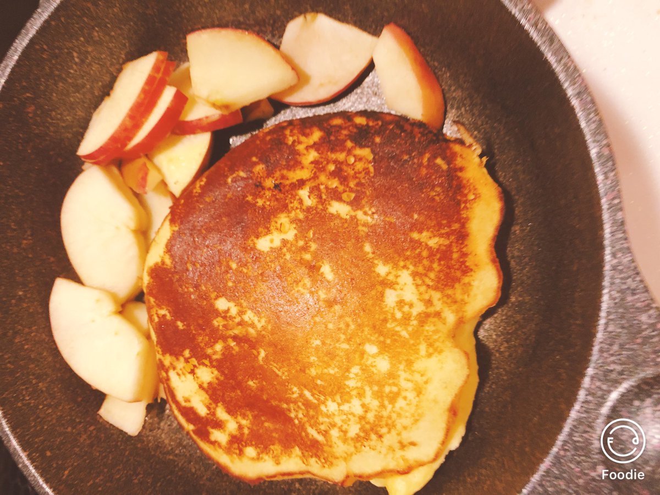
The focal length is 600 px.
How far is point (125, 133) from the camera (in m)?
0.282
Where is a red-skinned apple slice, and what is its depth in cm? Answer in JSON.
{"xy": [125, 108], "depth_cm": 28.3}
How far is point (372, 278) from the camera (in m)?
0.267
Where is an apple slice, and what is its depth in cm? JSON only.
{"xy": [105, 232], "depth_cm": 29.0}
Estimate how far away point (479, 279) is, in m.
0.266
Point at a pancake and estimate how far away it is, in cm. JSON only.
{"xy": [326, 300], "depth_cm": 26.8}
